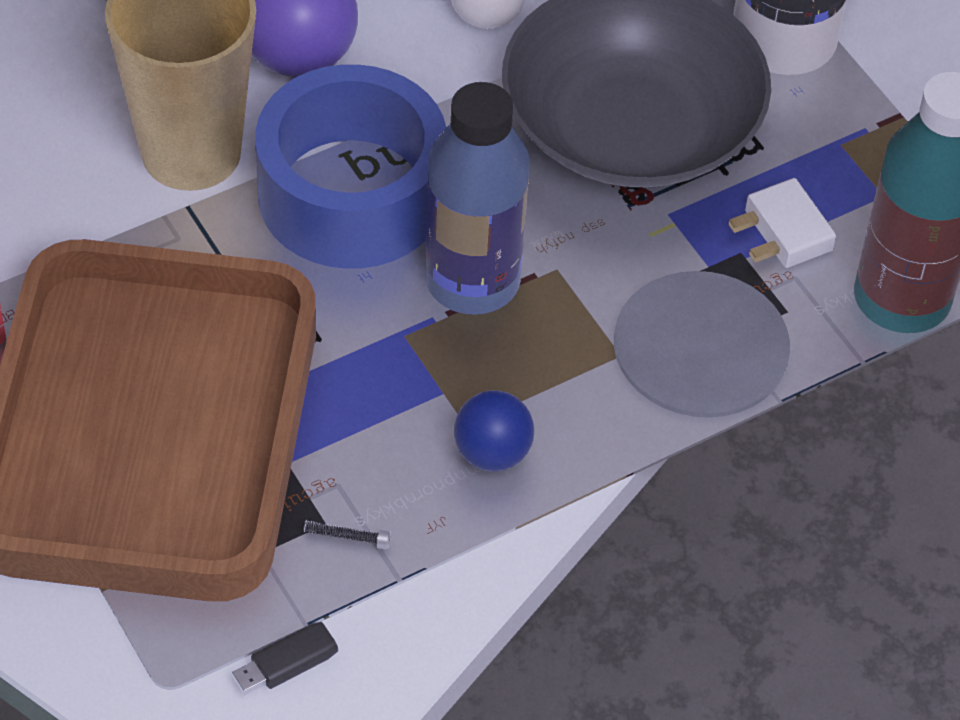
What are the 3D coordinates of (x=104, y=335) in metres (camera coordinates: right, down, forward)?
(-0.191, -0.012, 1.405)

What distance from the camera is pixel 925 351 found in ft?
8.327

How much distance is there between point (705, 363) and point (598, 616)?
97.7 cm

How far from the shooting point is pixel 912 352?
8.323 ft

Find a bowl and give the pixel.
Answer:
[637, 87]

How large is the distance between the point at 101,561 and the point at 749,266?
381mm

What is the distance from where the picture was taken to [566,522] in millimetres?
1355

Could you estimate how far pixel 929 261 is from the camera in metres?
1.379

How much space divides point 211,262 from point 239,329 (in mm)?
37

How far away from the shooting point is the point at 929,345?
2542mm

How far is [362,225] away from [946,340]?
4.060ft

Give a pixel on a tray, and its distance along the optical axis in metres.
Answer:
(151, 418), 1.376 metres

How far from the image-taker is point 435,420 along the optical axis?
1385 mm

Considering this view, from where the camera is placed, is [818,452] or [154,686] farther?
[818,452]

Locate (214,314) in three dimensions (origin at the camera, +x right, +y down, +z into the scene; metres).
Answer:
(-0.136, -0.023, 1.415)

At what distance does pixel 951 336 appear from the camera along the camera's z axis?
8.363 feet

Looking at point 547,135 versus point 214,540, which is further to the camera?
point 547,135

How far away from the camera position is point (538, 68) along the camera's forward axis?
1.504 m
